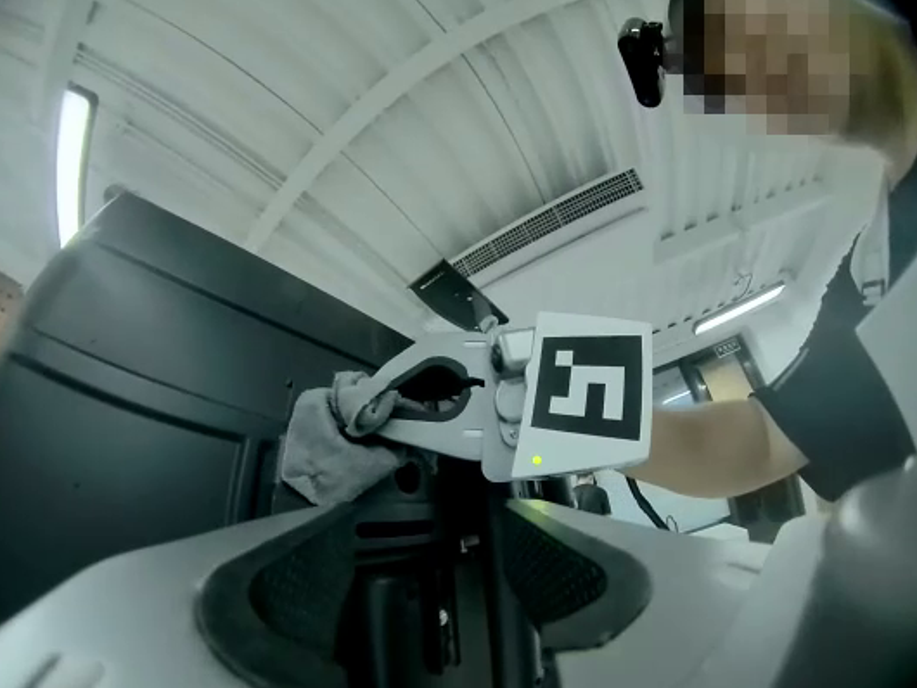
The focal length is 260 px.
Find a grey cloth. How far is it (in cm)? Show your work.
Position in the image: (324, 465)
Endpoints: (308, 391), (372, 483)
Size in pixels = √((372 - 308)² + (483 - 391)²) = 112 px
Actual size ≈ 8.3 cm
Distance = focal length · actual size / size in pixels = 260 · 8.3 / 112 = 19.3 cm
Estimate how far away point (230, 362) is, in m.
0.23
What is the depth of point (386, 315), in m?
2.14
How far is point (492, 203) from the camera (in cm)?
134.5
